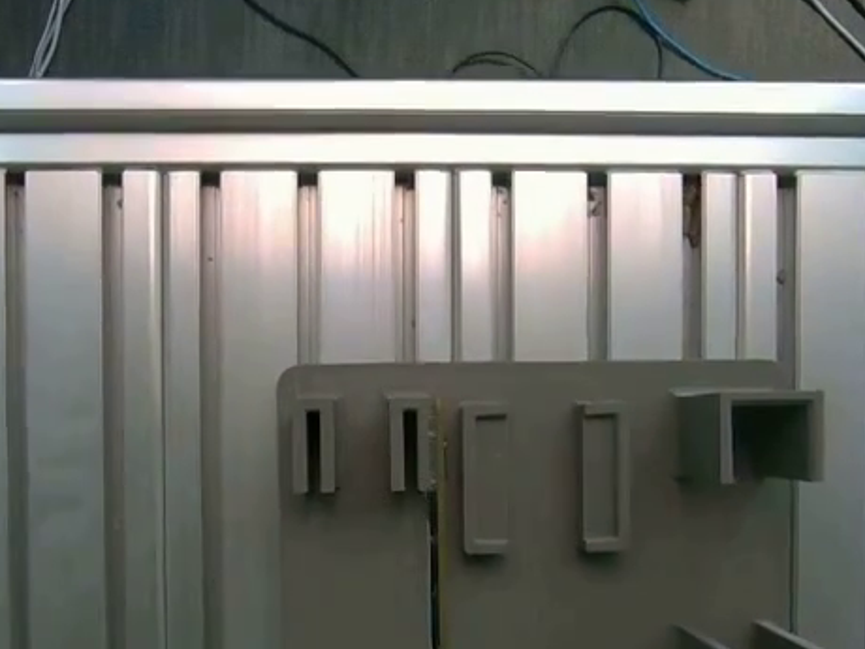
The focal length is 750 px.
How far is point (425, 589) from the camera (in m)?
0.299
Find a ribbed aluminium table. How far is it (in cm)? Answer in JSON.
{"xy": [78, 448], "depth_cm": 30.4}
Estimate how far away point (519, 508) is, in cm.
29.9
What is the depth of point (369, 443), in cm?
29.8
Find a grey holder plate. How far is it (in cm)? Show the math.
Pixel: (546, 634)
Edges: (283, 589), (790, 589)
Apparent size = 790 - 283 = 507 px
Physical size ≈ 20.7 cm
Depth = focal length * physical size / apparent size = 750 * 20.7 / 507 = 30.6 cm
